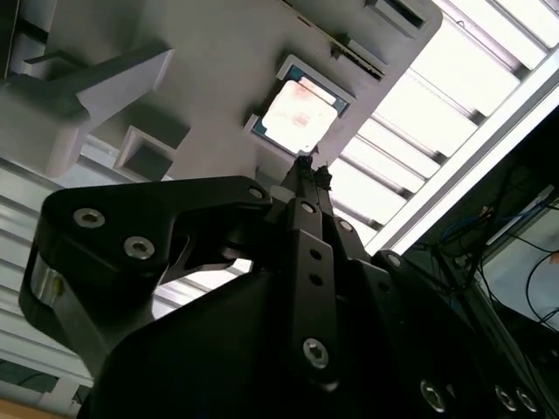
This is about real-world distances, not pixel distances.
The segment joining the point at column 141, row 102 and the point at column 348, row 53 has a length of 152 mm.
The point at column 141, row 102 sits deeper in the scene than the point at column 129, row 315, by 185 mm.
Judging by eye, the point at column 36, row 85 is 122 mm from the camera.
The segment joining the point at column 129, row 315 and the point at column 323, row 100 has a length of 203 mm.
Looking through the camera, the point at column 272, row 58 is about 237 mm away.
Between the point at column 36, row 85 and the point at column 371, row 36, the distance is 195 mm.
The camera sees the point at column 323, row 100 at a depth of 239 mm.
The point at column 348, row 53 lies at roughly 216 mm from the camera.
